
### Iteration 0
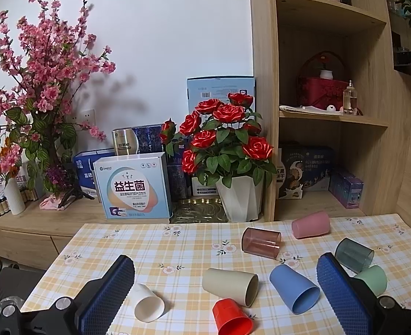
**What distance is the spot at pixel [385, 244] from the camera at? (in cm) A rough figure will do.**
51 cm

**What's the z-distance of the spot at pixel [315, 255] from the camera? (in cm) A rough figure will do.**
52 cm

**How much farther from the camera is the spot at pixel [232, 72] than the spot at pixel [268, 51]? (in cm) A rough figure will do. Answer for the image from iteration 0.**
34 cm

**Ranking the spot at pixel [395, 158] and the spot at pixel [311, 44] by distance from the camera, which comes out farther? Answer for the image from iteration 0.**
the spot at pixel [311, 44]


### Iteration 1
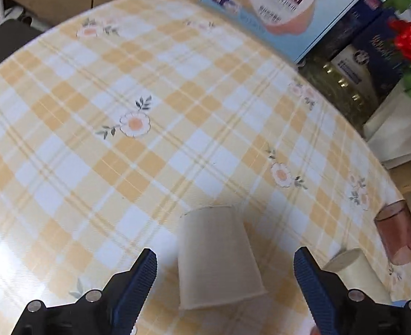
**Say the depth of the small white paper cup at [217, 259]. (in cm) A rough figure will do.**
13 cm


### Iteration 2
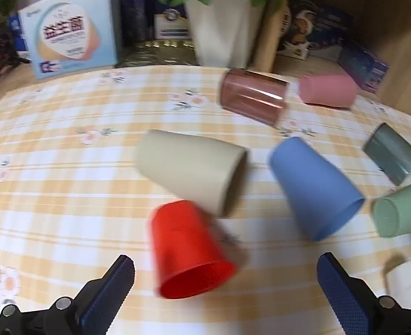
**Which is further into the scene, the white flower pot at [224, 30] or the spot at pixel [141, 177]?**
the white flower pot at [224, 30]

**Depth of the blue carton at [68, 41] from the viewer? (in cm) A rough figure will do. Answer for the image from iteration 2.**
44 cm

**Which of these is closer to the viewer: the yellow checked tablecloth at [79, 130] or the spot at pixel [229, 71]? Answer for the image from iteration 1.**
the yellow checked tablecloth at [79, 130]


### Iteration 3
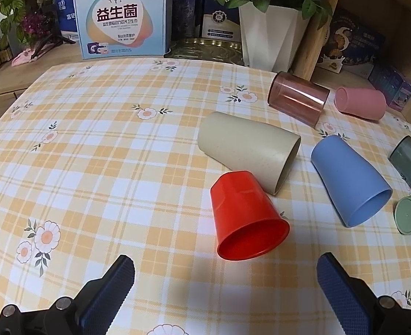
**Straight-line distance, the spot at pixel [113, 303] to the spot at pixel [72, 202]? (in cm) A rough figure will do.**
20 cm

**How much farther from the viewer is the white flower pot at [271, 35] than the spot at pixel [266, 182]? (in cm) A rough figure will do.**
20 cm

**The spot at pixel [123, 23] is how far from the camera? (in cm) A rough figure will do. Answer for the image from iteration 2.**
53 cm

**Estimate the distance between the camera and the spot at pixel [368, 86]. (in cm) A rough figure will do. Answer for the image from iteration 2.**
54 cm

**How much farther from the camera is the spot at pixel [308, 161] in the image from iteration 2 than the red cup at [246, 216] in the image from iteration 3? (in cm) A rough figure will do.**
4 cm

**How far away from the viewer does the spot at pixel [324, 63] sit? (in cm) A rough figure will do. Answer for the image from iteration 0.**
77 cm

